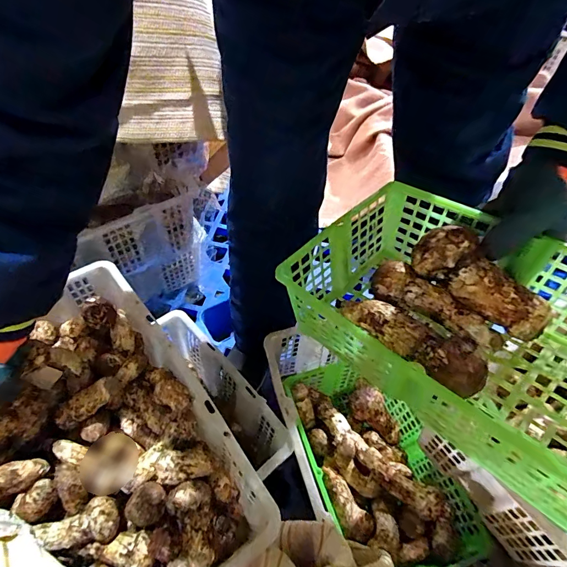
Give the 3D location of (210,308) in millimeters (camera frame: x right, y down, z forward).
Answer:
(-194, 65, 913)

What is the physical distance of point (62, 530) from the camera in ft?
1.264

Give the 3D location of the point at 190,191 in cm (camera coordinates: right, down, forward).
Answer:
(-19.0, -18.2, 71.5)

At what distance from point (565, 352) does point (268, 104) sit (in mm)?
429

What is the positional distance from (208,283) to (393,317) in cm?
61.4

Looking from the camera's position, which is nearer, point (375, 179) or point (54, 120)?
point (54, 120)

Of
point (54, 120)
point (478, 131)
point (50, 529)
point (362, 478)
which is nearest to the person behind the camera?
point (54, 120)

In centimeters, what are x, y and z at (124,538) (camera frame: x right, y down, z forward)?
(-19.1, 30.3, 40.0)

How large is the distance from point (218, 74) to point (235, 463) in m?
0.523

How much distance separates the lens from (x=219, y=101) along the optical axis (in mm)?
544

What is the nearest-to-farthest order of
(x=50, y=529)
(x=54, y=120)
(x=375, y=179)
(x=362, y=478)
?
(x=54, y=120) → (x=50, y=529) → (x=362, y=478) → (x=375, y=179)

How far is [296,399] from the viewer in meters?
0.662

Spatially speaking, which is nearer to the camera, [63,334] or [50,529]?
[50,529]

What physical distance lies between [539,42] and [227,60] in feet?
1.181

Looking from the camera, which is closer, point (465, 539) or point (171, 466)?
point (171, 466)

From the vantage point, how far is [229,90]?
18.39 inches

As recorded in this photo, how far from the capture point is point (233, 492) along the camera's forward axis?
438mm

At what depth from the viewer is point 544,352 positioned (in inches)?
16.38

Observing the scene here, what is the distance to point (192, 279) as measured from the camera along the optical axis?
0.900m

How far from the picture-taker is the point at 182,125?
52.9 cm

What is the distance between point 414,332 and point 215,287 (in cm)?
63.6

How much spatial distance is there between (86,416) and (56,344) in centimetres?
13.3

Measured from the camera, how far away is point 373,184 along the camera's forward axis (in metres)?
1.057
